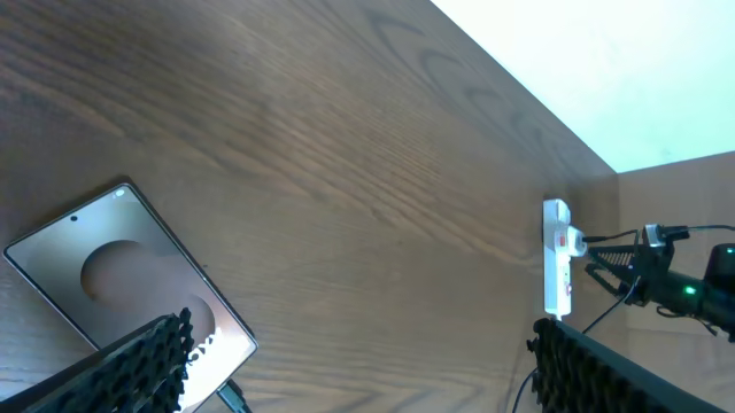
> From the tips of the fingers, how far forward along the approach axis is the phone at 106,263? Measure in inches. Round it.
About 5 inches.
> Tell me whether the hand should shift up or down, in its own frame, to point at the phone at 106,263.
Down.
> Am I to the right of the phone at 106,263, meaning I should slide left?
Yes.
